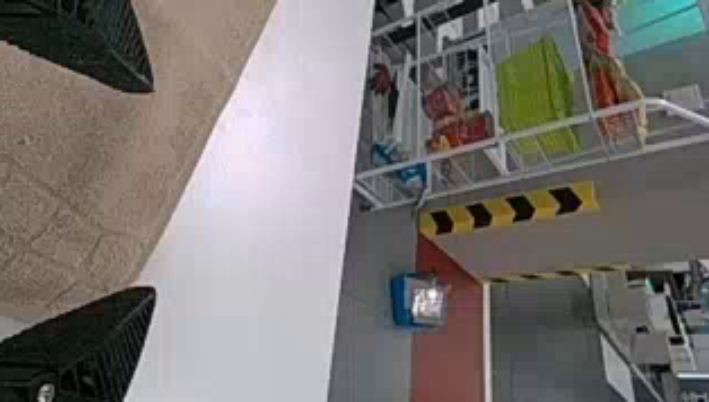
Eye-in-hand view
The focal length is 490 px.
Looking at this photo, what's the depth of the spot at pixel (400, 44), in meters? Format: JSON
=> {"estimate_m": 2.548}
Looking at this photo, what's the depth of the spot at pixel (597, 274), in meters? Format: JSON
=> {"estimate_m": 6.153}
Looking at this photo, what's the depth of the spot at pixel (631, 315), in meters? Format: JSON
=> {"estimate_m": 6.213}
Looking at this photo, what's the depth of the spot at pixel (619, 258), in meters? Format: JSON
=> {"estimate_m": 2.436}
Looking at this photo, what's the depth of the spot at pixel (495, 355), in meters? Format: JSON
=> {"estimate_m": 3.033}
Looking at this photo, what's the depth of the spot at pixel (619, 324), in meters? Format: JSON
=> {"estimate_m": 6.260}
